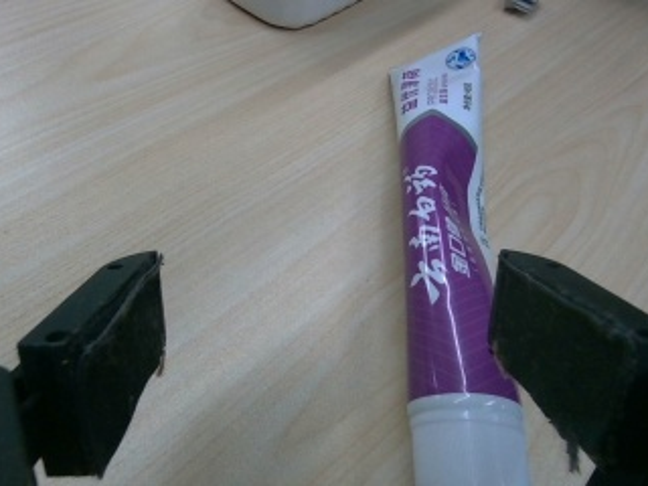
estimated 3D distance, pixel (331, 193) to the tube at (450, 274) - 6 centimeters
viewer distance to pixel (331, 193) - 18 centimeters
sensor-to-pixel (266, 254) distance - 16 centimeters
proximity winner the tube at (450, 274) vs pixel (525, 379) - Pixel (525, 379)
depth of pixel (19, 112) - 18 centimeters
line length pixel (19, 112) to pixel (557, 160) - 24 centimeters
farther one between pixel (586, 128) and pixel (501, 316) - Pixel (586, 128)
